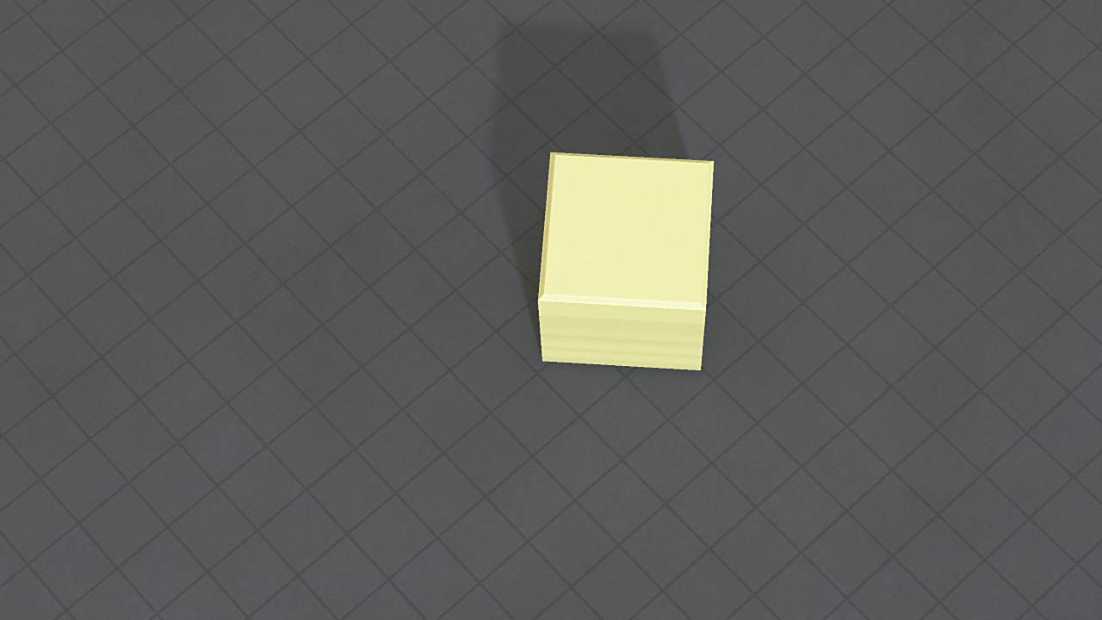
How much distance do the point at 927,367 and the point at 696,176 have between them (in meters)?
0.053

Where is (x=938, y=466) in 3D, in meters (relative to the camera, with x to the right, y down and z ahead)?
(0.065, 0.026, 0.395)

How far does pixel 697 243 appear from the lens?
38.3 cm

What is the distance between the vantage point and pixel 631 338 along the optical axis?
39.2 centimetres

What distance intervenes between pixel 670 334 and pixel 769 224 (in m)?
0.037

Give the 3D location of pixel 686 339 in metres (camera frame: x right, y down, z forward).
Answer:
(0.023, 0.005, 0.391)

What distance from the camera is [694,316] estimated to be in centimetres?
38.2

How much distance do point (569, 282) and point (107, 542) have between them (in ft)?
0.294

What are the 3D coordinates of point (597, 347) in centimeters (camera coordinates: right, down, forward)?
(0.8, 0.6, 39.6)

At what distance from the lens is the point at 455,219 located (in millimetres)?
416

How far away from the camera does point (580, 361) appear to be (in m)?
0.402

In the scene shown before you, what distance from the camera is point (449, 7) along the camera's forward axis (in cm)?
43.4

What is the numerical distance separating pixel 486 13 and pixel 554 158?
0.053 m

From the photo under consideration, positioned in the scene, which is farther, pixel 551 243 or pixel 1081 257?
pixel 1081 257

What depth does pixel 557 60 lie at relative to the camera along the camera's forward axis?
1.406 ft

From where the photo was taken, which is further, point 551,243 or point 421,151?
point 421,151

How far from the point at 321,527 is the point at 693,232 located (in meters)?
0.079

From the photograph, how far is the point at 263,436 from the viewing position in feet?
1.314

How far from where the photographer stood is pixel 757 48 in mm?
429

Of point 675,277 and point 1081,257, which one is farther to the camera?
point 1081,257
